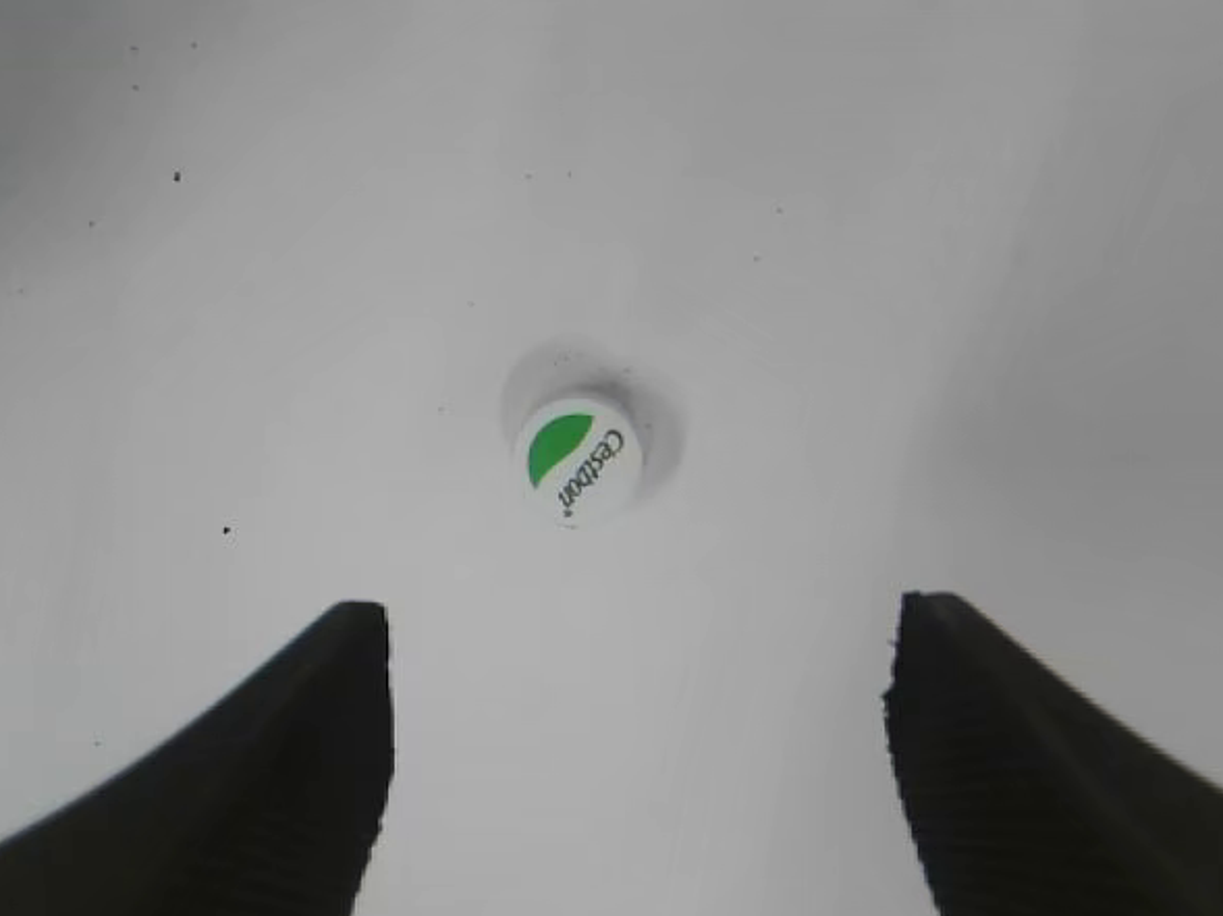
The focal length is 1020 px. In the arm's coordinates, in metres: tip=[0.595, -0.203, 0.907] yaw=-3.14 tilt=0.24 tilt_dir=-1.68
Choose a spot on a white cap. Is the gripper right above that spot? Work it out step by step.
White cap: at (578, 447)
Spot straight below the gripper: (625, 473)
Gap right in the picture ≈ -0.010 m
Gap up in the picture ≈ 0.006 m
Picture right, in the arm's axes = (cos(yaw), sin(yaw)) = (cos(-3.14), sin(-3.14)) = (-1.000, -0.002)
Picture up, in the arm's axes = (-sin(yaw), cos(yaw)) = (0.002, -1.000)
Move = gap right × picture right + gap up × picture up = -0.010 × (-1.000, -0.002) + 0.006 × (0.002, -1.000) = (0.010, -0.006) m
New position = tip + move = (0.595, -0.203) + (0.010, -0.006) = (0.605, -0.209) m
Distance to move = √(0.010² + (-0.006)²) = 0.012 m
Lined up (within 0.02 m)? 0.012 < 0.02, so yes
